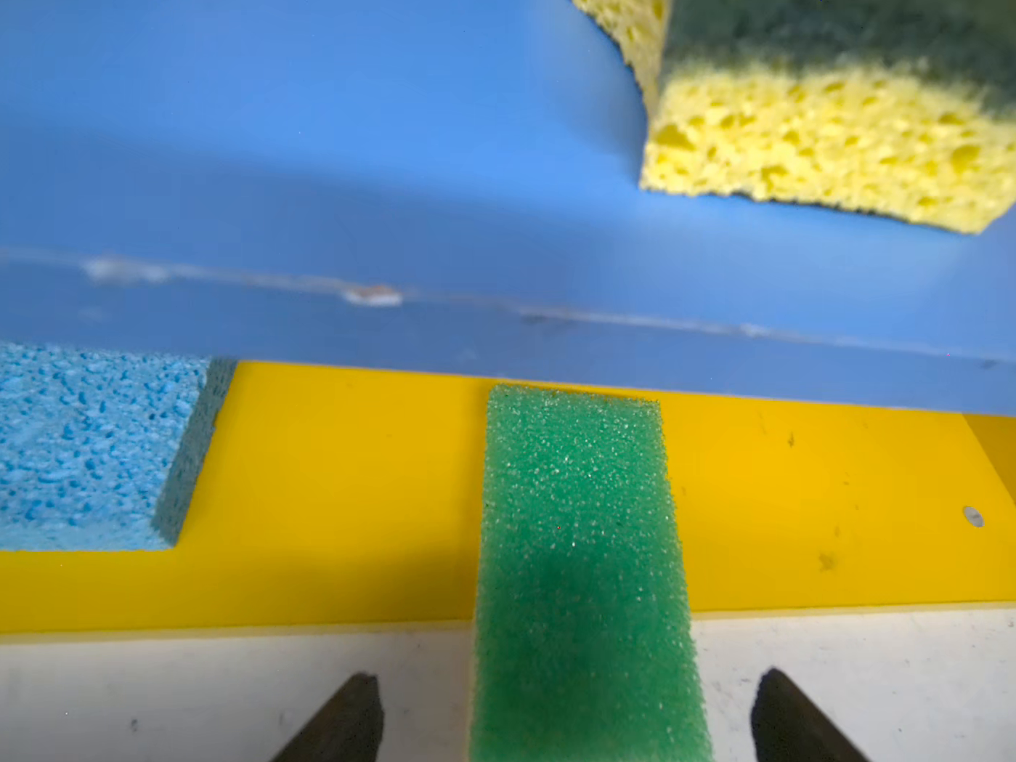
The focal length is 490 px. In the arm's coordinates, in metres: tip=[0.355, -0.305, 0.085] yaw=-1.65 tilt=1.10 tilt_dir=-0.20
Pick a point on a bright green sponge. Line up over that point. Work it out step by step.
Bright green sponge: pixel (578, 561)
Spot straight below the gripper: (520, 721)
Offset right in the picture ≈ 0.017 m
Offset up in the picture ≈ 0.041 m
Picture right, in the arm's axes = (cos(yaw), sin(yaw)) = (cos(-1.65), sin(-1.65)) = (-0.079, -0.997)
Picture up, in the arm's axes = (-sin(yaw), cos(yaw)) = (0.997, -0.079)
Move = offset right × picture right + offset up × picture up = 0.017 × (-0.079, -0.997) + 0.041 × (0.997, -0.079) = (0.040, -0.020) m
New position = tip + move = (0.355, -0.305) + (0.040, -0.020) = (0.395, -0.325) m
Distance to move = √(0.040² + (-0.020)²) = 0.045 m
Already lined up (within 0.02 m)? 0.045 ≥ 0.02, so no
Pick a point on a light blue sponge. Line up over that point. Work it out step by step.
Light blue sponge: pixel (20, 454)
Spot straight below the gripper: (520, 721)
Offset right in the picture ≈ -0.147 m
Offset up in the picture ≈ 0.061 m
Picture right, in the arm's axes = (cos(yaw), sin(yaw)) = (cos(-1.65), sin(-1.65)) = (-0.079, -0.997)
Picture up, in the arm's axes = (-sin(yaw), cos(yaw)) = (0.997, -0.079)
Move = offset right × picture right + offset up × picture up = -0.147 × (-0.079, -0.997) + 0.061 × (0.997, -0.079) = (0.072, 0.142) m
New position = tip + move = (0.355, -0.305) + (0.072, 0.142) = (0.427, -0.163) m
Distance to move = √(0.072² + 0.142²) = 0.159 m
Already lined up (within 0.02 m)? 0.159 ≥ 0.02, so no
